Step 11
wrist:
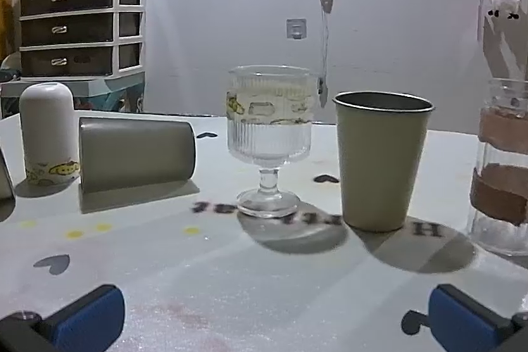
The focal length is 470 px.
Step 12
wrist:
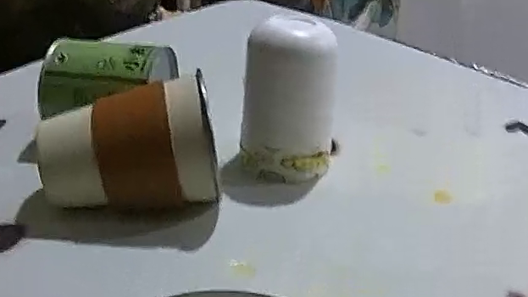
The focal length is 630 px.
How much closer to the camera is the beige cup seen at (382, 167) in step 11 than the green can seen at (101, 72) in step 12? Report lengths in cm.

5.5 cm.

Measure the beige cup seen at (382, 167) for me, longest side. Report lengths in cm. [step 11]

12.1 cm.

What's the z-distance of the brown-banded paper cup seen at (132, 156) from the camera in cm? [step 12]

34.9 cm.

